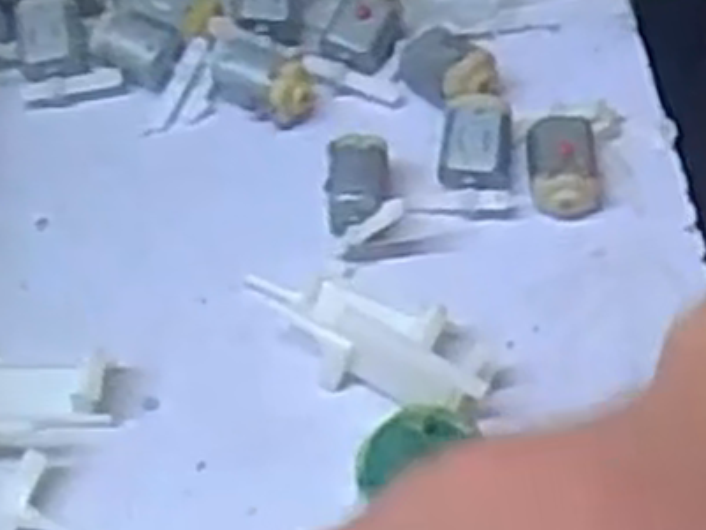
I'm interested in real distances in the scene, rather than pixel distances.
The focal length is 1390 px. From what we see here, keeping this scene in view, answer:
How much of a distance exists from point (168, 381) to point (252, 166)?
7.6cm

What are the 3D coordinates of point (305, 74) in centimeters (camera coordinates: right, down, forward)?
(-1.4, -5.6, 40.5)

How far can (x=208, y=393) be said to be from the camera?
365 millimetres

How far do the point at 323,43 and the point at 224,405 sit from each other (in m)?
0.12

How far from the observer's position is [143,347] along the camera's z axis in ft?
1.23

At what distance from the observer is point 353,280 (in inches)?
14.96

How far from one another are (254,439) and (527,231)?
98 millimetres

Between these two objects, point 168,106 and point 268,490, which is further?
point 168,106

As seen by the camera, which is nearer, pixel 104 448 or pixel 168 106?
pixel 104 448

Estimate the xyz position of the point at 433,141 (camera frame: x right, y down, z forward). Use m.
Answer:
(0.024, -0.037, 0.412)

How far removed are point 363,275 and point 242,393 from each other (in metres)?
0.05

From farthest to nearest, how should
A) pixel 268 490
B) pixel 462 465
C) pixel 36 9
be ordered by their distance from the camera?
pixel 36 9 → pixel 268 490 → pixel 462 465

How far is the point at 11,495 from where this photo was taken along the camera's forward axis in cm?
34.0

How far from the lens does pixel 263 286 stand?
37.9 centimetres

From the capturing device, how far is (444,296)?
0.38 m

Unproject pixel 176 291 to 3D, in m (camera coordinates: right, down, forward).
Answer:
(-0.049, 0.007, 0.385)

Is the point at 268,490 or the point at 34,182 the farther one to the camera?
the point at 34,182

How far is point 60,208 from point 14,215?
0.01 m

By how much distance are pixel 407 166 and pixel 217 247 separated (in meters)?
0.06

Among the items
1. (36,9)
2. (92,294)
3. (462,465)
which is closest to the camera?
(462,465)

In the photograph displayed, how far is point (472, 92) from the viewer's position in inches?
15.78

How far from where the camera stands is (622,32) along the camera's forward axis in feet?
1.42

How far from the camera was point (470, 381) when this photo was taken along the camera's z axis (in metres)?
0.34
